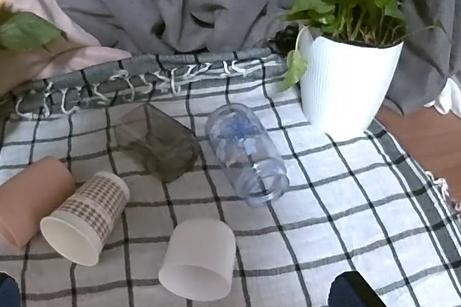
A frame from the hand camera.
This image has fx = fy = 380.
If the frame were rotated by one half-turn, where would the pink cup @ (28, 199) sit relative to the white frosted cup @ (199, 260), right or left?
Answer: Right
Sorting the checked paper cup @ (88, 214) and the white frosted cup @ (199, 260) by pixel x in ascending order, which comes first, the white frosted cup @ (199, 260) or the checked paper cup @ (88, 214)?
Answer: The checked paper cup
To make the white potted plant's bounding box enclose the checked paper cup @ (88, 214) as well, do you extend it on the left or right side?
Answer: Left
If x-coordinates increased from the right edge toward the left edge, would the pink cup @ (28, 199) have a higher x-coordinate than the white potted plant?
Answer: Yes
